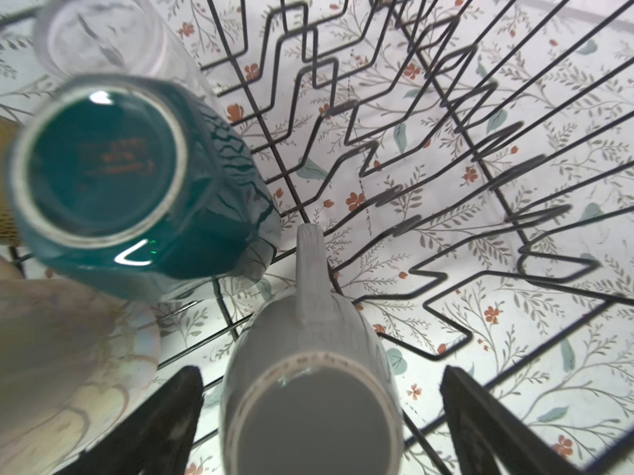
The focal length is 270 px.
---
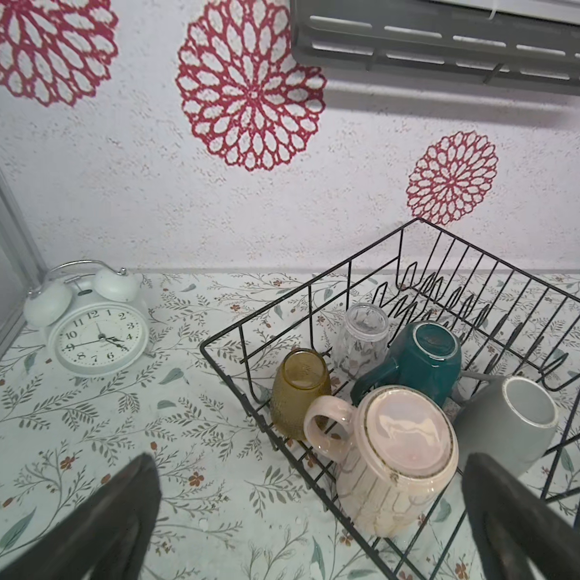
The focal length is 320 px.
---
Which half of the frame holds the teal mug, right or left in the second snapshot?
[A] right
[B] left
A
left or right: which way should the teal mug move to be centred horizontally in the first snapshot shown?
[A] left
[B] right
B
